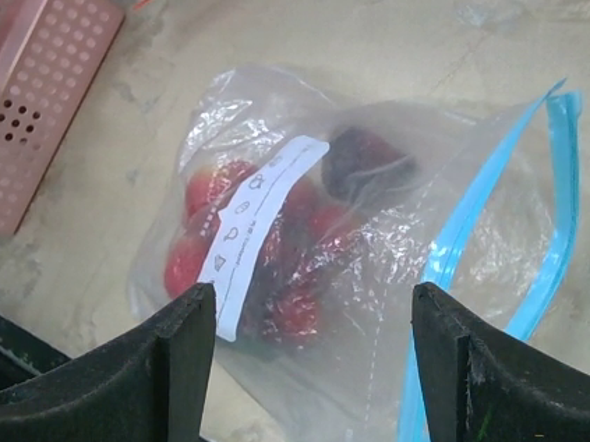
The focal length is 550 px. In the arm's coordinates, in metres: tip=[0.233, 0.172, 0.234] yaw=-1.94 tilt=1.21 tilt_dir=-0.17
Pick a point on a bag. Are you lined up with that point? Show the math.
Bag: at (371, 292)
Where the gripper would land if lowered straight down: (489, 343)
Offset right in the image ~ -0.025 m
Offset up in the image ~ 0.017 m
Image right, in the arm's axes = (cos(yaw), sin(yaw)) = (cos(-1.94), sin(-1.94)) = (-0.361, -0.933)
Image up, in the arm's axes = (-sin(yaw), cos(yaw)) = (0.933, -0.361)
Move = offset right * image right + offset up * image up = -0.025 * (-0.361, -0.933) + 0.017 * (0.933, -0.361) = (0.025, 0.017) m
Target = tip + move = (0.233, 0.172) + (0.025, 0.017) = (0.258, 0.189) m
Length of the move = sqrt(0.025**2 + 0.017**2) = 0.030 m
Lined up (within 0.02 m)? 0.030 >= 0.02, so no
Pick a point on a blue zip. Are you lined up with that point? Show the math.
Blue zip: at (547, 257)
Where the gripper would land if lowered straight down: (489, 343)
Offset right in the image ~ 0.042 m
Offset up in the image ~ 0.045 m
Image right, in the arm's axes = (cos(yaw), sin(yaw)) = (cos(-1.94), sin(-1.94)) = (-0.361, -0.933)
Image up, in the arm's axes = (-sin(yaw), cos(yaw)) = (0.933, -0.361)
Move = offset right * image right + offset up * image up = 0.042 * (-0.361, -0.933) + 0.045 * (0.933, -0.361) = (0.027, -0.055) m
Target = tip + move = (0.233, 0.172) + (0.027, -0.055) = (0.260, 0.117) m
Length of the move = sqrt(0.027**2 + (-0.055)**2) = 0.061 m
Lined up (within 0.02 m)? 0.061 >= 0.02, so no
